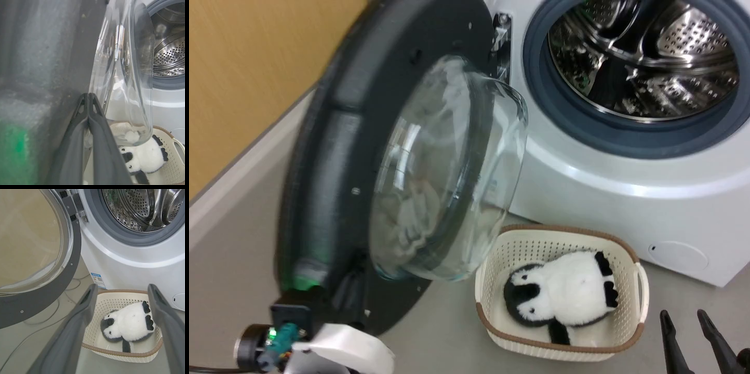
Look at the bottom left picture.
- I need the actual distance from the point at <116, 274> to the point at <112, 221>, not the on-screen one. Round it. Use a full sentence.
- The segment joining the point at <116, 274> and the point at <112, 221> has a length of 22 cm.
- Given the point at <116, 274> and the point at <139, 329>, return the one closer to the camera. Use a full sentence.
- Measured from the camera, the closer of the point at <116, 274> and the point at <139, 329> is the point at <139, 329>.
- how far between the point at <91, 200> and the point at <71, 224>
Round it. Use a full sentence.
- The distance from the point at <91, 200> to the point at <71, 224> is 11 cm.
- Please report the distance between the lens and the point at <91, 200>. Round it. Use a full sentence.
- In this image, the depth of the point at <91, 200> is roughly 43 cm.
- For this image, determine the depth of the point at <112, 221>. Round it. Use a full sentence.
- Looking through the camera, the point at <112, 221> is about 47 cm away.
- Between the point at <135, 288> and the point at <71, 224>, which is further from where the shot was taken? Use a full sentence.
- Of the point at <71, 224> and the point at <135, 288>, the camera is farther from the point at <135, 288>.
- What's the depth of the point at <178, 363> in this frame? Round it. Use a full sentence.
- The z-distance from the camera to the point at <178, 363> is 5 cm.
